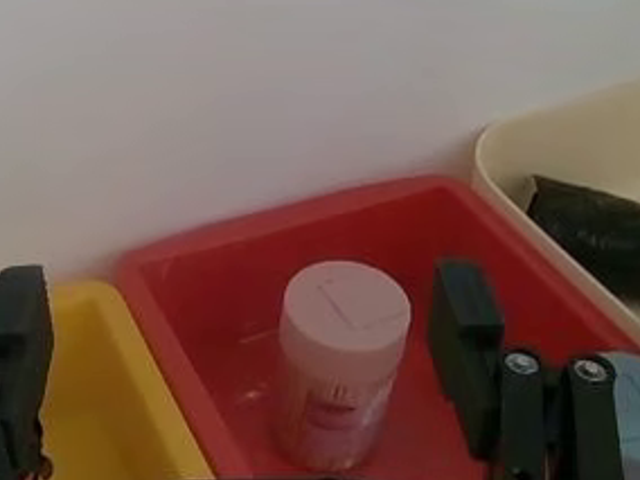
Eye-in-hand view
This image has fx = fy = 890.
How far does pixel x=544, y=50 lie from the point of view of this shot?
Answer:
~47.6 cm
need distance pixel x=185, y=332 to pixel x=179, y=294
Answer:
~2.5 cm
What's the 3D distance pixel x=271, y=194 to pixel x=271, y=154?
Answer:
~2.5 cm
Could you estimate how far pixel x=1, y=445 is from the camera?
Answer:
~13.8 cm
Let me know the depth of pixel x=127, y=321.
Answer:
~36.2 cm
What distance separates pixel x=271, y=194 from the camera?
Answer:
~42.0 cm
